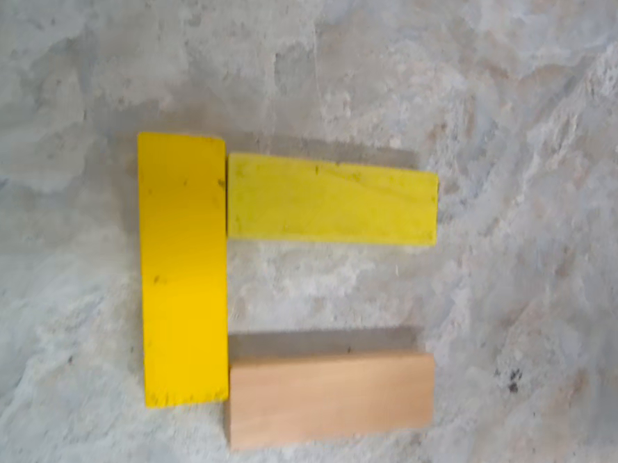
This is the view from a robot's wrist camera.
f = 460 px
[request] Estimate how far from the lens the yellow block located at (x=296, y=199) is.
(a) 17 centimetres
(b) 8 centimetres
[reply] a
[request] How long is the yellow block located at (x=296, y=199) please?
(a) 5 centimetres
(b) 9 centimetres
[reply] b
